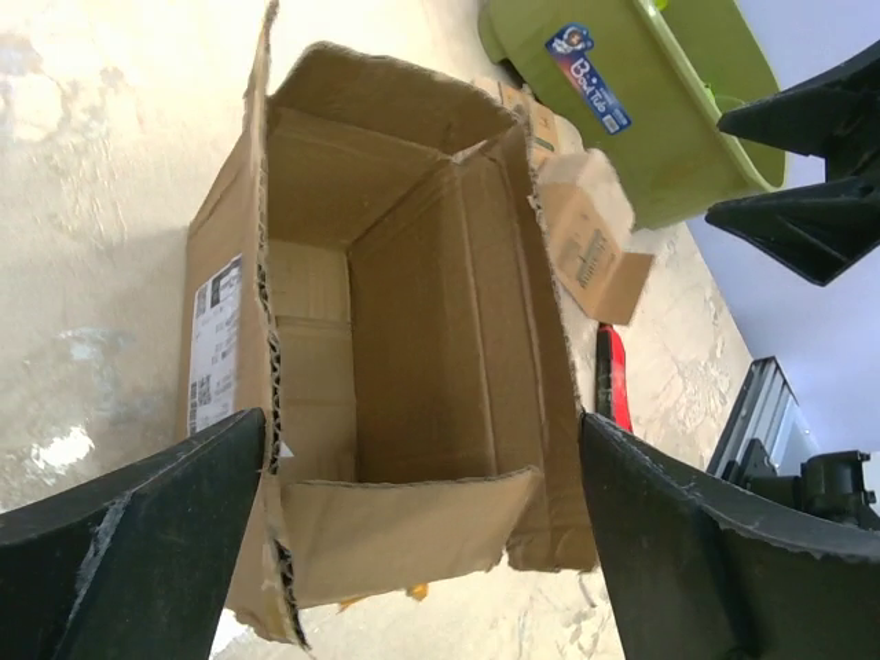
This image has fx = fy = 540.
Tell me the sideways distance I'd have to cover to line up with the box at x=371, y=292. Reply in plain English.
The left-right offset of the box at x=371, y=292 with respect to the end effector is 42 mm to the left.
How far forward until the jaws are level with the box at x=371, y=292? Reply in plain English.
In the pointing direction, the distance still to close between the jaws and the box at x=371, y=292 is 180 mm.
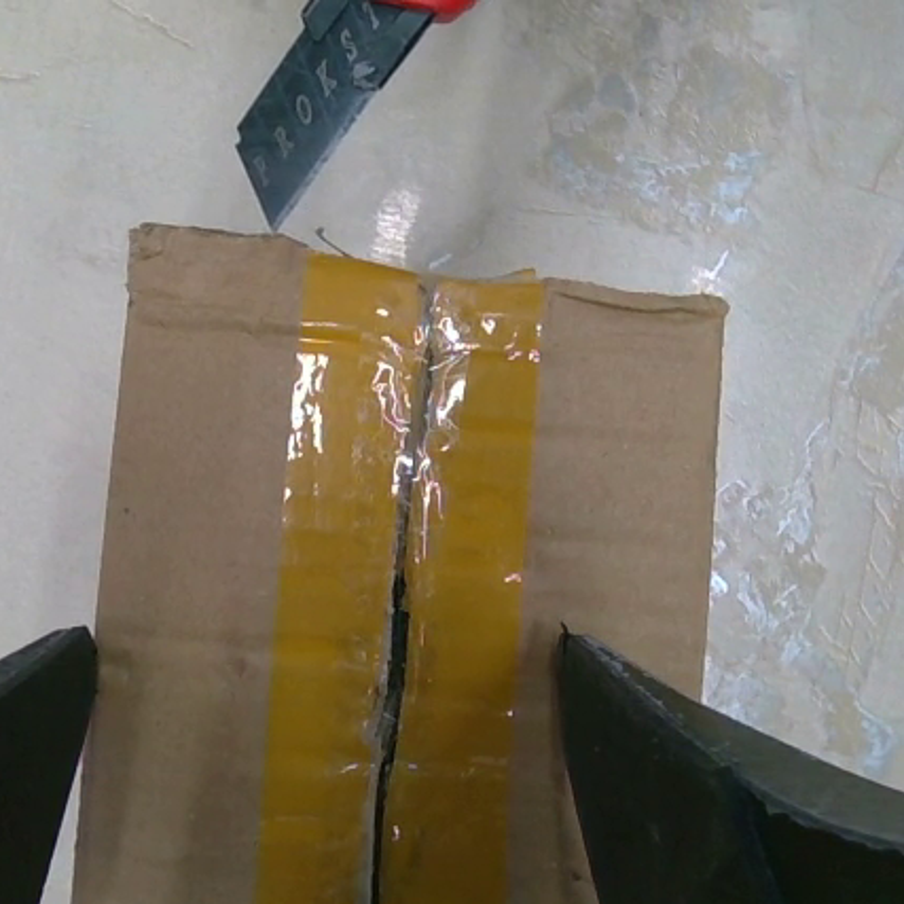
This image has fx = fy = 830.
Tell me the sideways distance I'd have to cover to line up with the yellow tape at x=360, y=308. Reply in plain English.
The left-right offset of the yellow tape at x=360, y=308 with respect to the end effector is 7 mm to the right.
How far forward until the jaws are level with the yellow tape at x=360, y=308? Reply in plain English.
In the pointing direction, the distance still to close between the jaws and the yellow tape at x=360, y=308 is 49 mm.
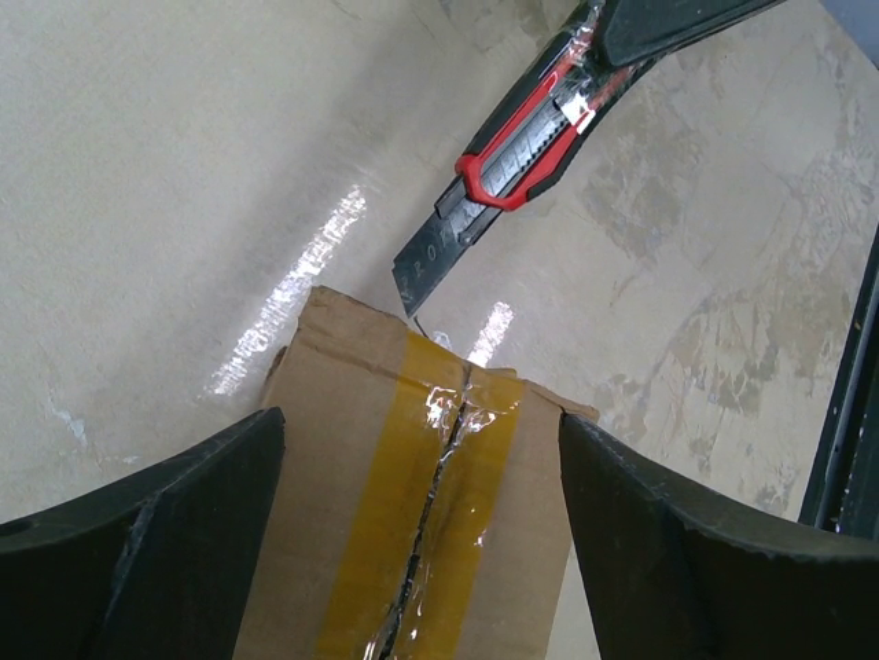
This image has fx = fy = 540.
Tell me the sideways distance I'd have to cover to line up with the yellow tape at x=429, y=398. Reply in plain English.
The left-right offset of the yellow tape at x=429, y=398 with respect to the end effector is 2 mm to the right.
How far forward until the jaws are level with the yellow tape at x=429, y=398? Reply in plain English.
In the pointing direction, the distance still to close between the jaws and the yellow tape at x=429, y=398 is 17 mm.
